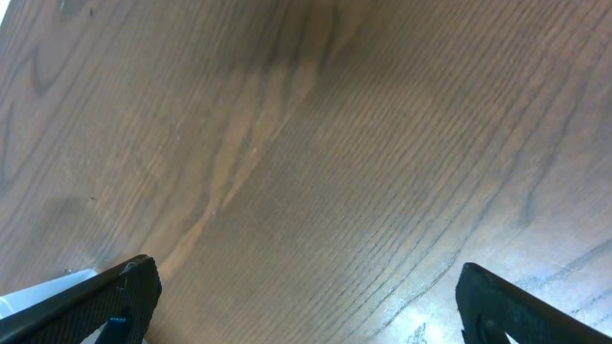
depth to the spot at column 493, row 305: 3.0 inches
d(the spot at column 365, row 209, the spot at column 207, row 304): 7.0 inches
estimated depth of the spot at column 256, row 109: 10.4 inches
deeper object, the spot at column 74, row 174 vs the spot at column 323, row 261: The spot at column 74, row 174
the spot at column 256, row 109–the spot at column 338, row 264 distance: 5.7 inches
